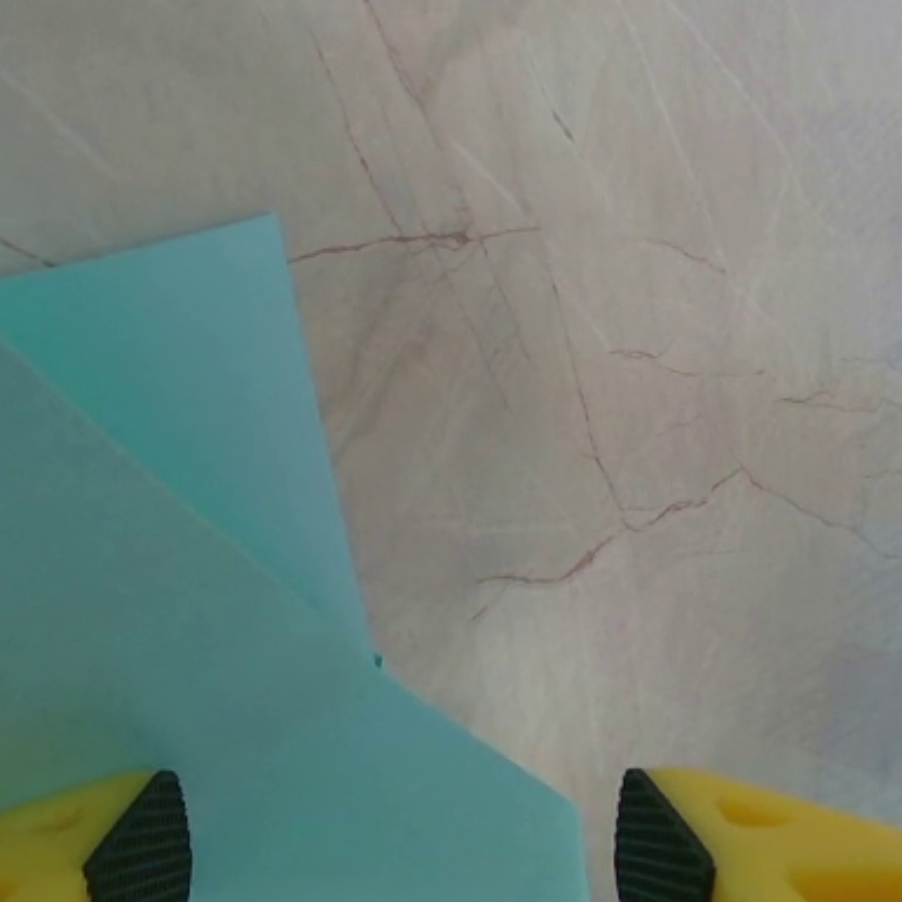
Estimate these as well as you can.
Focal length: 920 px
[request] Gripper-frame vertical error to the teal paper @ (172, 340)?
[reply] 4.5 cm up.
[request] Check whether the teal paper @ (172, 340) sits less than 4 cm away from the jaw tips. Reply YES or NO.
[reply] NO.
